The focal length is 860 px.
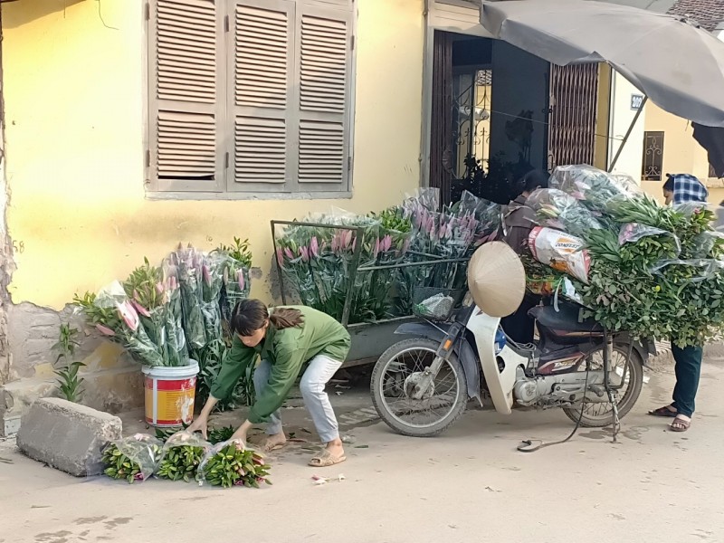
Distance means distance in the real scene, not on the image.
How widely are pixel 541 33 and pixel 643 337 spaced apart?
231cm

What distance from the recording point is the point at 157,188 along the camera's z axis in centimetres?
620

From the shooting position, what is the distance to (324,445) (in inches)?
218

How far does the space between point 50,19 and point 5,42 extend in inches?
13.3

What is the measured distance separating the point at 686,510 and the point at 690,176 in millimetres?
3073

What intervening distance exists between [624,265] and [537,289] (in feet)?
2.09

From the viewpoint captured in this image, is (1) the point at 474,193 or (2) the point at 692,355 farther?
(1) the point at 474,193

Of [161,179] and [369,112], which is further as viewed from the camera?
[369,112]

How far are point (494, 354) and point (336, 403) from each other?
1.61m

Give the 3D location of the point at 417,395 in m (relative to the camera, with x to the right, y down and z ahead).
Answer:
(0.37, 0.84, 5.78)

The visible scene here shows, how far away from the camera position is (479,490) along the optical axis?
485 centimetres

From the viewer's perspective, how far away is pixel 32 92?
18.0 ft

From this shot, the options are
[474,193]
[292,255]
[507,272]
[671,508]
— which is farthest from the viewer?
[474,193]

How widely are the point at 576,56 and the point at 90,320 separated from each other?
3837 mm

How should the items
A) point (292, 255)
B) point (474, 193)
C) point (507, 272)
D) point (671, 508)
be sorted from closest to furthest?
1. point (671, 508)
2. point (507, 272)
3. point (292, 255)
4. point (474, 193)

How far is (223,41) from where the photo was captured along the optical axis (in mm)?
6461

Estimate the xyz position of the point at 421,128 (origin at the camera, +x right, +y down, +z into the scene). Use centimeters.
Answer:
(55, -133, 797)

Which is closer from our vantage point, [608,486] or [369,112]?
[608,486]

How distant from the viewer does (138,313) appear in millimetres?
5660

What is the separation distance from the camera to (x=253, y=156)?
6754mm

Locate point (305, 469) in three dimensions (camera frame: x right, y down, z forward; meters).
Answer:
(-0.34, 1.17, 5.10)

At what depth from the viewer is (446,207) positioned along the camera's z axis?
25.3 ft

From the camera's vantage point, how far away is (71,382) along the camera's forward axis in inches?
220
